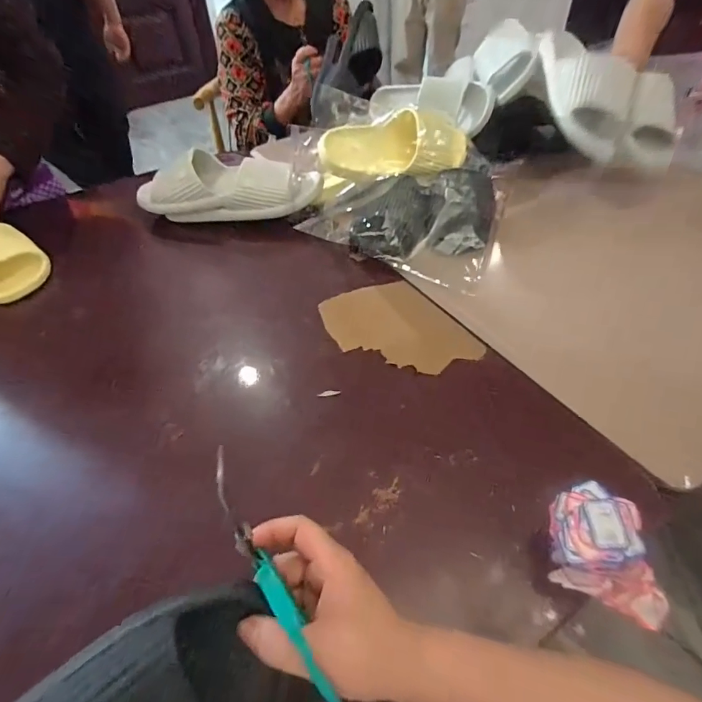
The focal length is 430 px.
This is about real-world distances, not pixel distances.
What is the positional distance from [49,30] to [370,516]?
195.1 centimetres

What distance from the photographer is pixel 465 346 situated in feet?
1.695

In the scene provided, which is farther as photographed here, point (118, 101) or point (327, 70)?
point (118, 101)

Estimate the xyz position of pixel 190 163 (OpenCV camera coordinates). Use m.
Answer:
(-0.246, -0.290, 0.655)

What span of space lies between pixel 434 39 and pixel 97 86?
1.612 meters

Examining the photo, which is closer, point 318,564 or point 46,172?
point 318,564

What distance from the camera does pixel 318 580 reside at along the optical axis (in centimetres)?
27.4

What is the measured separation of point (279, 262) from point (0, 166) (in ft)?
1.464

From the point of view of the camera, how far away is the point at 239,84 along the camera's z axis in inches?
40.81

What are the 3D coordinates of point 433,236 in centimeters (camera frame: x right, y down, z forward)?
(12.0, -16.9, 62.3)

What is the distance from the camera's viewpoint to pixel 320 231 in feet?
2.113

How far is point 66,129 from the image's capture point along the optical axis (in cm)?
159.0

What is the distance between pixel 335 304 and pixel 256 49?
2.758 ft

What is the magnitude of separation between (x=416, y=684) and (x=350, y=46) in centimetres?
99.4

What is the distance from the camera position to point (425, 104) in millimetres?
771

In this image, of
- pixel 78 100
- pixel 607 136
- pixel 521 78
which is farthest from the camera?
pixel 78 100

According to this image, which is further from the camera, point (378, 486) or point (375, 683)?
point (378, 486)

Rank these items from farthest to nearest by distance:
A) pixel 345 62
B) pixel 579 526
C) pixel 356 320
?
pixel 345 62, pixel 356 320, pixel 579 526

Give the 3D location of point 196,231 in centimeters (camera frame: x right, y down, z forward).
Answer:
(-26.3, -20.6, 72.9)

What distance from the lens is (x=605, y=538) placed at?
321 mm

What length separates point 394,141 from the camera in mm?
668

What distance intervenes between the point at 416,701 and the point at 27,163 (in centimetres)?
93.7

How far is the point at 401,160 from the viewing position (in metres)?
0.671
